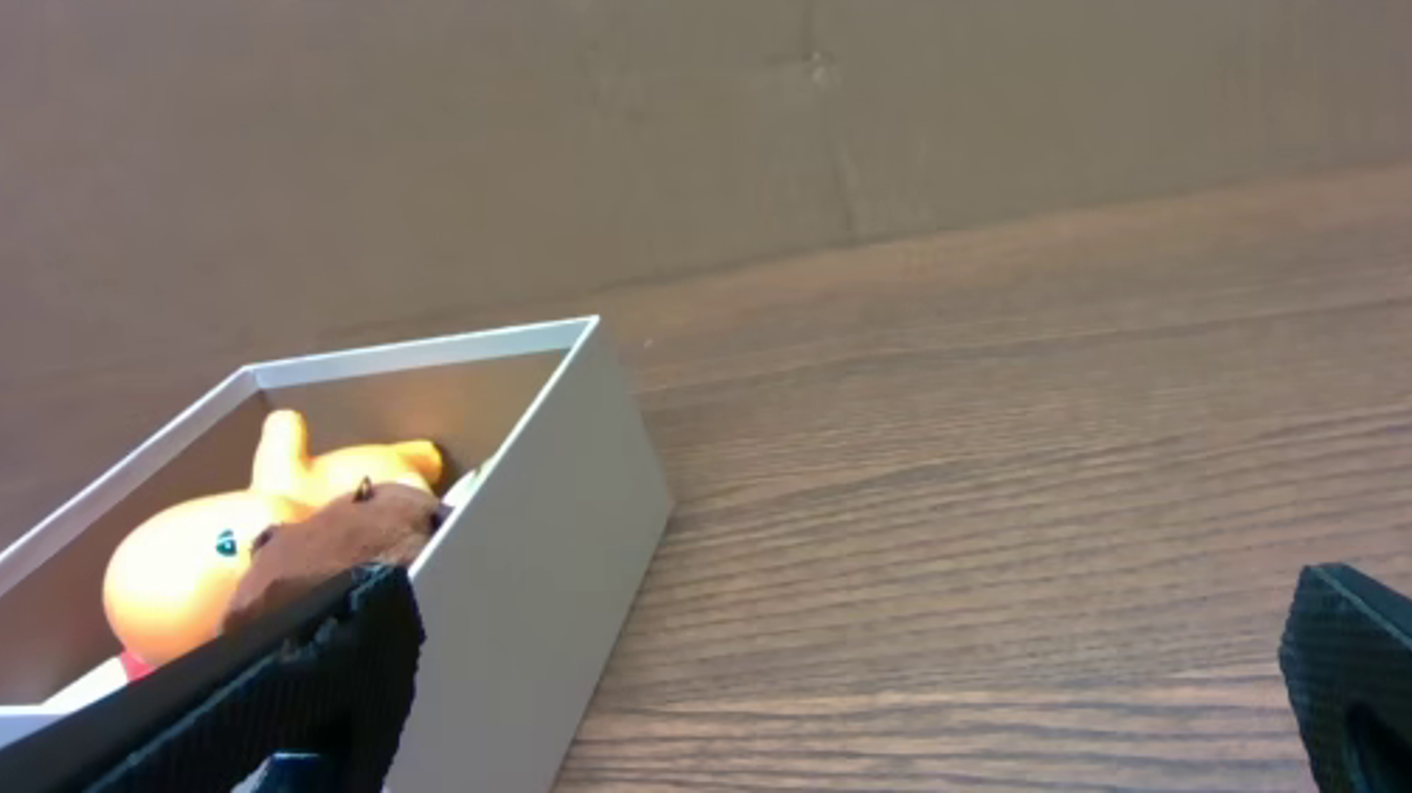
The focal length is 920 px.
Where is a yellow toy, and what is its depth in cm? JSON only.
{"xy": [181, 558], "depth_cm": 30.2}
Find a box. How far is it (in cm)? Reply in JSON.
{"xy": [530, 566], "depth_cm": 30.5}
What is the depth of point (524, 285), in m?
0.69
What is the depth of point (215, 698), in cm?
6.8
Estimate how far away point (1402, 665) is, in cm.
7.4
